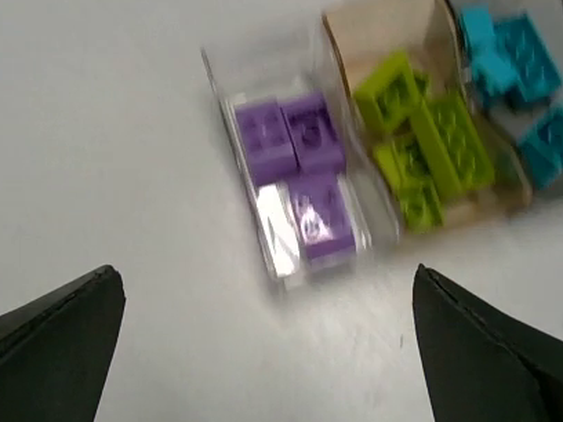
Hey, how would you shift the purple brick at (269, 151) so it ends up where the studs-up teal brick at (555, 142) is? Use the camera's left/right, up/down and forward/back. (Unit: meters) 0.189 m to the right / 0.004 m up / 0.018 m back
For grasp planning: is the width of the purple brick at (269, 151) more than 0.06 m? no
